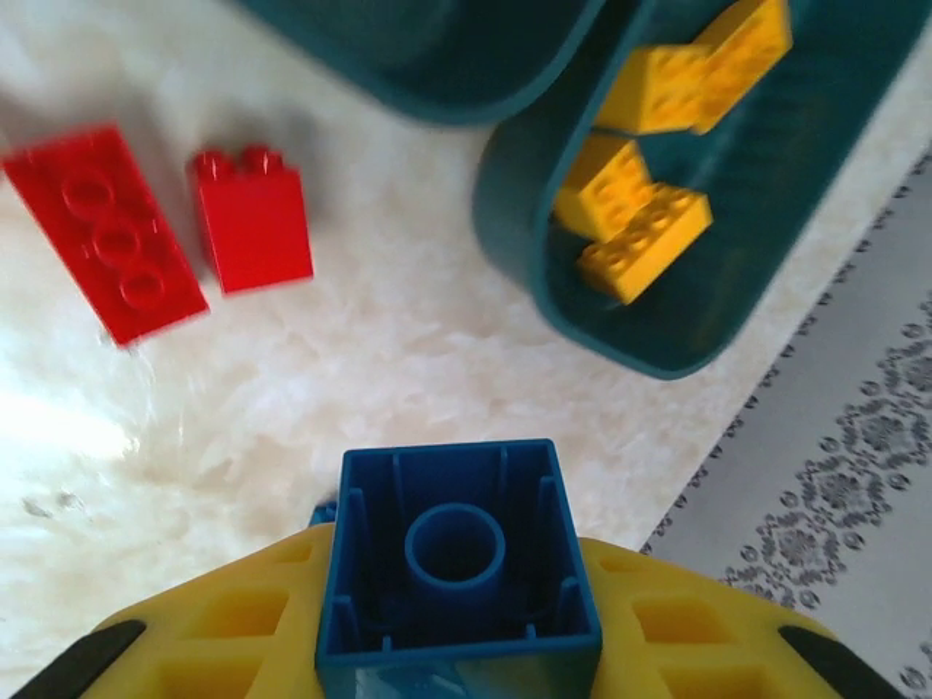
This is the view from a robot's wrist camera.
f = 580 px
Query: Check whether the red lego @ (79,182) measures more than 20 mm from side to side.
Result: Yes
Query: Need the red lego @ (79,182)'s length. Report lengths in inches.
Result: I'd guess 2.4 in.
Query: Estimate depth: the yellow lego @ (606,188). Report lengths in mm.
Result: Somewhere near 239 mm.
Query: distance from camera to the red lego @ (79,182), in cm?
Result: I'd estimate 16.5 cm.
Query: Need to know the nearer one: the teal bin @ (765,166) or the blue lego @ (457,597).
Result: The blue lego is closer.
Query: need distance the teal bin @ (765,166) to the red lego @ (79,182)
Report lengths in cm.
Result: That's roughly 31.4 cm.
